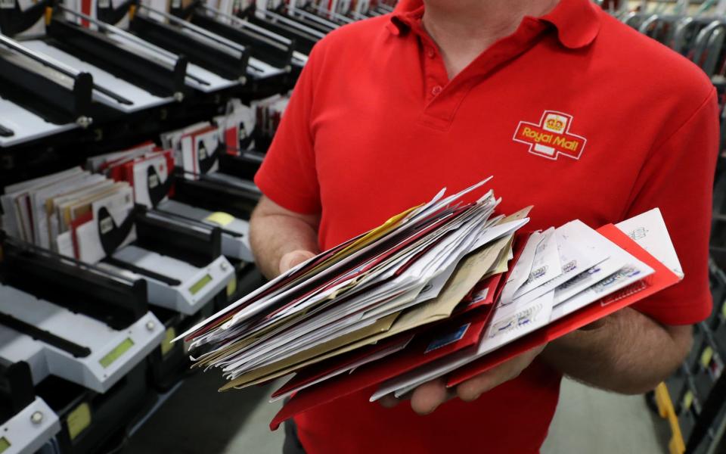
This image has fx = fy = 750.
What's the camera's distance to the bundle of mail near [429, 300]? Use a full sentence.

The distance between the lens and the bundle of mail near [429, 300] is 596 millimeters.

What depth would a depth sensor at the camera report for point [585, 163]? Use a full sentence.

Point [585, 163] sits 788 millimeters from the camera.

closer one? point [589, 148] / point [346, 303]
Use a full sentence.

Comparing how far point [589, 148] and point [346, 303] are from the camera, the nearer is point [346, 303].

